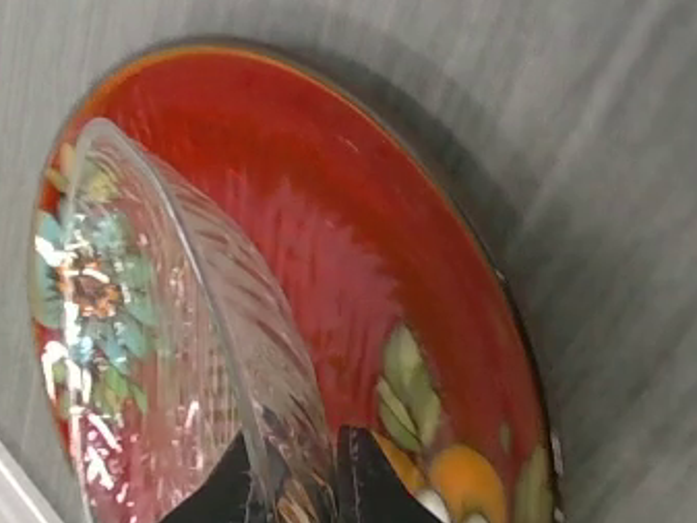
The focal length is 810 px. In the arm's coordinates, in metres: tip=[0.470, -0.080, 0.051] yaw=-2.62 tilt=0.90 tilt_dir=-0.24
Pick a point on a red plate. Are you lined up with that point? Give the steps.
Red plate: at (404, 317)
Where the gripper would land, going straight down: (385, 414)
Error right in the image ~ 0.005 m
Error up in the image ~ 0.021 m
Image right, in the arm's axes = (cos(yaw), sin(yaw)) = (cos(-2.62), sin(-2.62)) = (-0.867, -0.498)
Image up, in the arm's axes = (-sin(yaw), cos(yaw)) = (0.498, -0.867)
Move = error right * image right + error up * image up = 0.005 * (-0.867, -0.498) + 0.021 * (0.498, -0.867) = (0.006, -0.021) m
New position = tip + move = (0.470, -0.080) + (0.006, -0.021) = (0.476, -0.101) m
Distance to move = sqrt(0.006**2 + (-0.021)**2) = 0.022 m
Lined up (within 0.02 m)? 0.022 >= 0.02, so no
